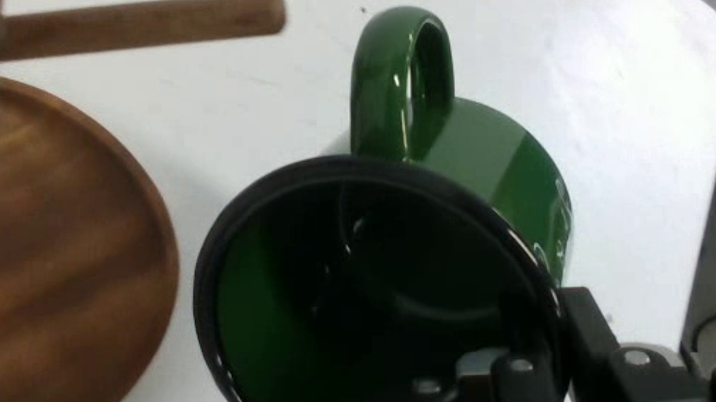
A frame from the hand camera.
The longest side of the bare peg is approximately 6 cm.
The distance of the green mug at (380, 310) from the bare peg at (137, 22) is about 10 cm.
